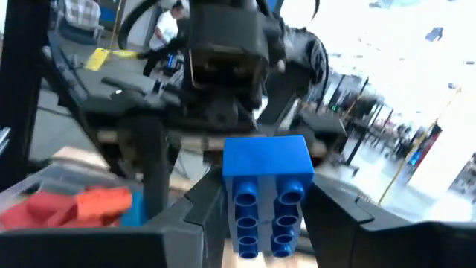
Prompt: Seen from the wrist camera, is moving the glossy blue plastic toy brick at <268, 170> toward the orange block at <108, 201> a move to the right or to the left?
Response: Left

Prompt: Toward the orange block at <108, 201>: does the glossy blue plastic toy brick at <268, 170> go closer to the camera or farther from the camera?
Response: Farther

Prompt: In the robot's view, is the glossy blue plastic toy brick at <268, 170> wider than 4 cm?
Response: No

